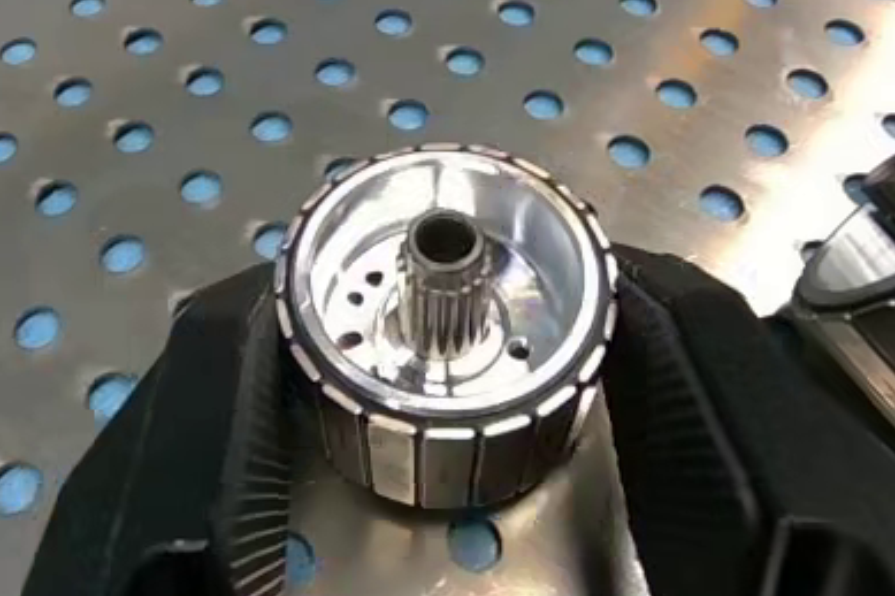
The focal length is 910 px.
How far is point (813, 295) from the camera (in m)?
0.099
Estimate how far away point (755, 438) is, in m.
0.071
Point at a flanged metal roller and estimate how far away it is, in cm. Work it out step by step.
Position in the image: (447, 277)
Edge pixels: (284, 326), (613, 326)
Span in the image = 613 - 284 = 329 px
Actual span ≈ 3.7 cm
Depth = focal length * actual span / span in the image = 910 * 3.7 / 329 = 10.2 cm
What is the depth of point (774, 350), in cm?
8.5
